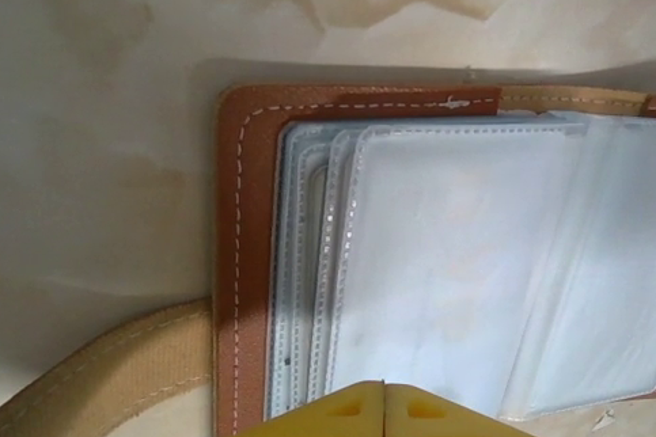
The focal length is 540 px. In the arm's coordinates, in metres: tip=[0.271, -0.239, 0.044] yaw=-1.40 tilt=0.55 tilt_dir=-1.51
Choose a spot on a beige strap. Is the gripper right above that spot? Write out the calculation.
Beige strap: at (155, 356)
Where the gripper would land: (332, 340)
Gap right in the picture ≈ -0.032 m
Gap up in the picture ≈ 0.004 m
Picture right, in the arm's axes = (cos(yaw), sin(yaw)) = (cos(-1.40), sin(-1.40)) = (0.170, -0.985)
Picture up, in the arm's axes = (-sin(yaw), cos(yaw)) = (0.985, 0.170)
Move = gap right × picture right + gap up × picture up = -0.032 × (0.170, -0.985) + 0.004 × (0.985, 0.170) = (-0.002, 0.032) m
New position = tip + move = (0.271, -0.239) + (-0.002, 0.032) = (0.269, -0.207) m
Length of the move = √((-0.002)² + 0.032²) = 0.032 m
Lined up (within 0.02 m)? 0.032 ≥ 0.02, so no
